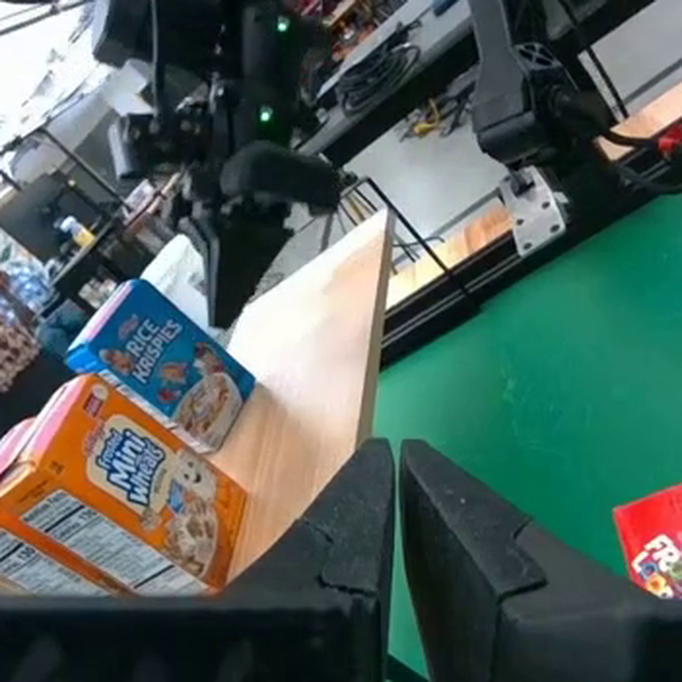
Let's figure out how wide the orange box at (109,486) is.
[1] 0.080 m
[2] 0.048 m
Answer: [1] 0.080 m
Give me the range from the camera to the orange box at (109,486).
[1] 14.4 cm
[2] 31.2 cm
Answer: [2] 31.2 cm
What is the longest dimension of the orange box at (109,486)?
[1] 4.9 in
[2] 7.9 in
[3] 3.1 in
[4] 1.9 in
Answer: [1] 4.9 in
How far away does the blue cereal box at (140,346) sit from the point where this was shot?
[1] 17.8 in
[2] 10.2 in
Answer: [1] 17.8 in
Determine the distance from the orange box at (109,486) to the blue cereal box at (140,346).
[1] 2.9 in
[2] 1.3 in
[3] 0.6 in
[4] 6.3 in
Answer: [4] 6.3 in
